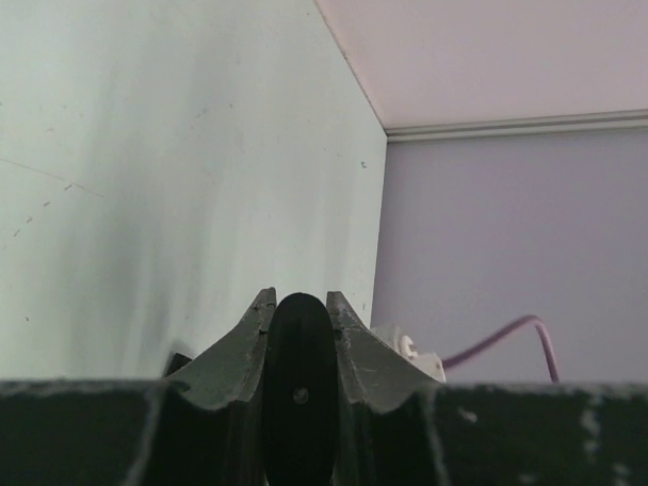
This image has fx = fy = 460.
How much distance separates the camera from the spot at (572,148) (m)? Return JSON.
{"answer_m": 0.95}
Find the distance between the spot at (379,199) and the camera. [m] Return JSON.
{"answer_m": 0.99}
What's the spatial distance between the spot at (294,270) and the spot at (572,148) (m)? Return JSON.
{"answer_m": 0.68}
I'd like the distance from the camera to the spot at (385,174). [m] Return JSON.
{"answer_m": 1.09}
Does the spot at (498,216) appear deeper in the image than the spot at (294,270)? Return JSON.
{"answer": true}
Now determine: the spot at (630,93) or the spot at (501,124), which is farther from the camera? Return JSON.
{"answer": "spot at (501,124)"}
